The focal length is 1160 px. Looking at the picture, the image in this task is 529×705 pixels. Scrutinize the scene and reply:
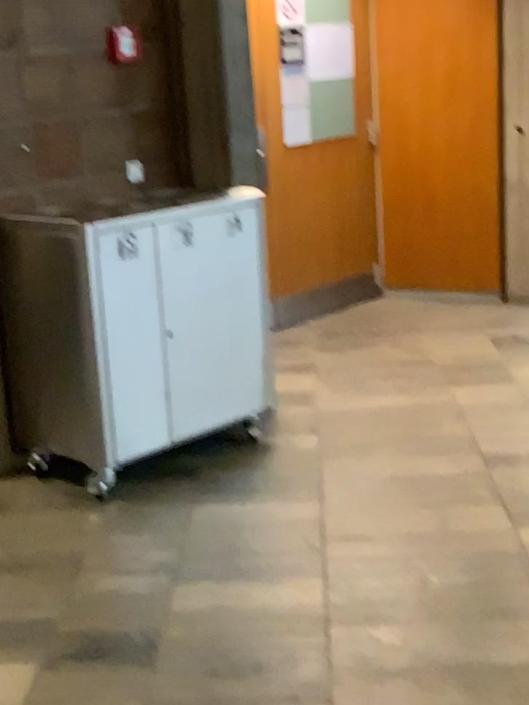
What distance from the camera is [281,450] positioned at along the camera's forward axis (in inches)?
180

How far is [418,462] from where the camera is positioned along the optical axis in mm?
4366

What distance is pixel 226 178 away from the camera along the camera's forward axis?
16.1 feet

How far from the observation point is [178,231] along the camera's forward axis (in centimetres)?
421

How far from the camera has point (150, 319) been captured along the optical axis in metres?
4.17

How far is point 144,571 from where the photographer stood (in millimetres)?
3566

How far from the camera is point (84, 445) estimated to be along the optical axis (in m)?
4.13

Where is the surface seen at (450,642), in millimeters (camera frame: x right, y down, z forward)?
(483, 751, 3034)

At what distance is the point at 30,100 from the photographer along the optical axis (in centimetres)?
437

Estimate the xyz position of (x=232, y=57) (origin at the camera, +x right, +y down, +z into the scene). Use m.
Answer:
(-0.13, -1.23, 4.80)

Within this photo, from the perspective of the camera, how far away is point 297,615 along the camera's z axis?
323 cm
